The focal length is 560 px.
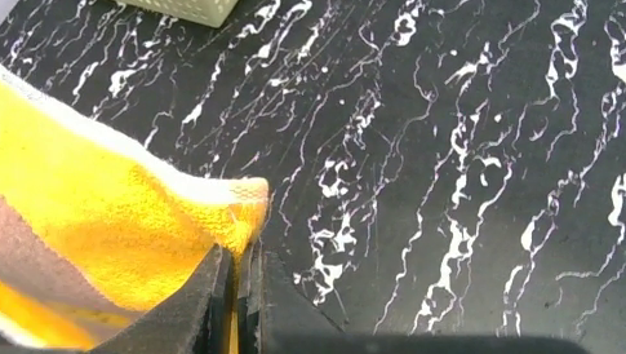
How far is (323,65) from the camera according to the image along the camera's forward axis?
62.4cm

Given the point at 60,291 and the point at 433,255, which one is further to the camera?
the point at 433,255

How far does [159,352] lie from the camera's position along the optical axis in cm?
7.4

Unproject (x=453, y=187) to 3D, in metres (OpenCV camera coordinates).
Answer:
(0.129, 0.010, 0.529)

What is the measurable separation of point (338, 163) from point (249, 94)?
0.14 metres

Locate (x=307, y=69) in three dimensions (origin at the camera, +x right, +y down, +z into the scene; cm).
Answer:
(-0.7, -11.9, 62.6)

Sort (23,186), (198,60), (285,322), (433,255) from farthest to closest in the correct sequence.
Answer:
(198,60) > (433,255) > (23,186) > (285,322)

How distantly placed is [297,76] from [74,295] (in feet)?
1.53

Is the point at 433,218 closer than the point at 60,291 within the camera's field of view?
No

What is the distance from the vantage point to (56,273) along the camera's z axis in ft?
0.61

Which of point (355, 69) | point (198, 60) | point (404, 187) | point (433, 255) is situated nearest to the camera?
point (433, 255)

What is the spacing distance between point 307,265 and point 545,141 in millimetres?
247

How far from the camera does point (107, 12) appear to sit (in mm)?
739

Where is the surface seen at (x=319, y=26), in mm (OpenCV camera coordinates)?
(6, -173, 650)

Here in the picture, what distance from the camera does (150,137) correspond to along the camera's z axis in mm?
630

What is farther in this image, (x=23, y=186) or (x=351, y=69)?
(x=351, y=69)

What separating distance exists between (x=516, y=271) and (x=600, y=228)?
0.260 feet

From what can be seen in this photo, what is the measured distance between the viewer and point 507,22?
59.8cm

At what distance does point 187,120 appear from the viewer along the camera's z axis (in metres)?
0.63

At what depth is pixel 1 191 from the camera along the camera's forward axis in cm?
17.9

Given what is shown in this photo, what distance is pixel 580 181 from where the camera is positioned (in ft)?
1.67

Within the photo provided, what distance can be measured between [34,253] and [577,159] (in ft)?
1.55

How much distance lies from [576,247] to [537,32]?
0.749ft
